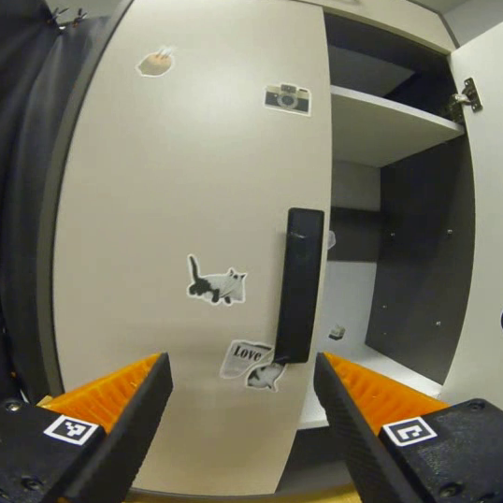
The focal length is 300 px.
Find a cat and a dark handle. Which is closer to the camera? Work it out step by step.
Cat: pixel (222, 287), depth ≈ 24.0 cm
Dark handle: pixel (306, 219), depth ≈ 21.6 cm
Depths: 21.6 < 24.0
Answer: dark handle
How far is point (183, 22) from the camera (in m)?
0.251
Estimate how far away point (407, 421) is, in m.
0.064
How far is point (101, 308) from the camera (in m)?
0.223
